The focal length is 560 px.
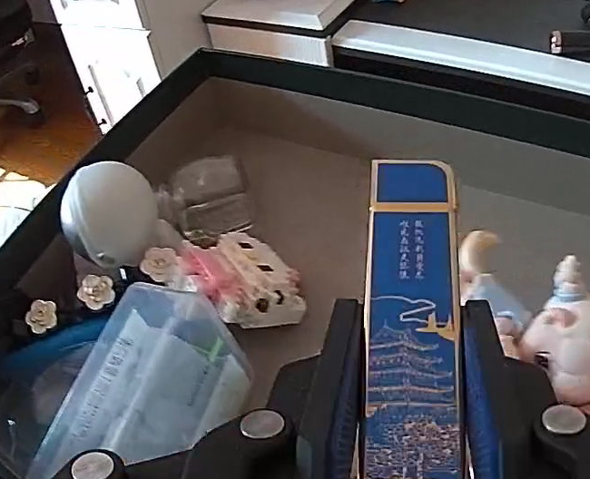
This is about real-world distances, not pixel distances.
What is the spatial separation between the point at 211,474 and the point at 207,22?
116.9 cm

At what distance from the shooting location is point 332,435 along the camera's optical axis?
80mm

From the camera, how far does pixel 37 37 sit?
6.813 feet

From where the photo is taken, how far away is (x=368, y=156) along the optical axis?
0.295 m

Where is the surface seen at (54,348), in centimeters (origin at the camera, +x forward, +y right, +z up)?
(22.2, -10.5, -4.8)

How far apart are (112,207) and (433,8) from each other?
1009 mm

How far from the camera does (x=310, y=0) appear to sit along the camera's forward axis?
3.406 ft

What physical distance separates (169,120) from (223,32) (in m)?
0.898

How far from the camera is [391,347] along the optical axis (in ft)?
0.335

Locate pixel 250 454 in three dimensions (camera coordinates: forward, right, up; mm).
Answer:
(75, -7, -30)

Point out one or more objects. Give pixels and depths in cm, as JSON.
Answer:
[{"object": "low cabinet", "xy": [506, 14], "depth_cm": 99.5}]

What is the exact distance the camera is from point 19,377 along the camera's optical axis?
0.222m

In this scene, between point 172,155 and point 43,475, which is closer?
point 43,475

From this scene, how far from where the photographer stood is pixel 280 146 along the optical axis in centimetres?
31.7

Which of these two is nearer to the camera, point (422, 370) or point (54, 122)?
point (422, 370)

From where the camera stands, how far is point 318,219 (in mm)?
279

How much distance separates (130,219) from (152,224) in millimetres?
12

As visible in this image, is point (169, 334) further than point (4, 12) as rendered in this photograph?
No
